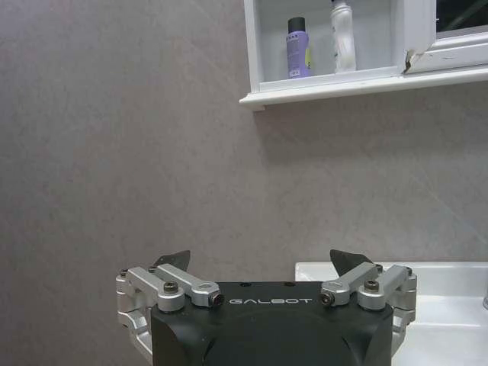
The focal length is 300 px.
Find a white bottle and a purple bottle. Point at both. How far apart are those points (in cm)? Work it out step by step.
White bottle: pixel (341, 15), depth ≈ 54.8 cm
Purple bottle: pixel (297, 38), depth ≈ 58.0 cm
Difference across the image ≈ 8.0 cm
Depth difference = 58.0 - 54.8 = 3.2 cm
Total distance = √(difference across the image² + depth difference²) = √(8.0² + 3.2²) = 8.6 cm
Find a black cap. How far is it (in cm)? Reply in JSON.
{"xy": [295, 23], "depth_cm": 58.2}
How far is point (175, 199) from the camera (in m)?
0.765
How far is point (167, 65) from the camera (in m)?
0.714
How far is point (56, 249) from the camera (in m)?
0.860
